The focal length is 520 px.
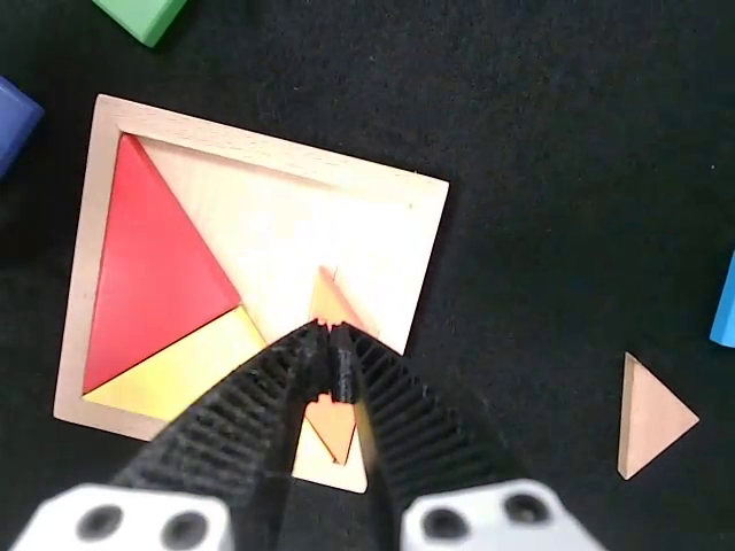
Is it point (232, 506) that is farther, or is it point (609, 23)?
point (609, 23)

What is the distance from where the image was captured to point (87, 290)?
192 mm

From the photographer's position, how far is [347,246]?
0.616ft

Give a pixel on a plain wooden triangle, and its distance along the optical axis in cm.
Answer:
(650, 416), 19.8 cm

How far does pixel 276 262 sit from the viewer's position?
189mm

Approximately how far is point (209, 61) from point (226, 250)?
2.57 inches

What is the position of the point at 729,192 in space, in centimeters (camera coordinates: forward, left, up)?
(18.3, -12.9, 2.7)

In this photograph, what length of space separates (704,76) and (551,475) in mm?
155

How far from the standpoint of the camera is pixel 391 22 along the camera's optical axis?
0.175 meters

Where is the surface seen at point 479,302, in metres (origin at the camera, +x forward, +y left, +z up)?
(0.192, -0.044, -0.013)

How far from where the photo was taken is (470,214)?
0.612 ft

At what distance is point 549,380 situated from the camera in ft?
0.648

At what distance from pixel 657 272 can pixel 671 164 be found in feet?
0.125

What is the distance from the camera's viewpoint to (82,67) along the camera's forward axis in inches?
7.06

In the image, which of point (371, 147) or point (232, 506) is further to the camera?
point (371, 147)

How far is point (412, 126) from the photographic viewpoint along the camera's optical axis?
0.595 ft

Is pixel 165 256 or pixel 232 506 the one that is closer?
pixel 232 506
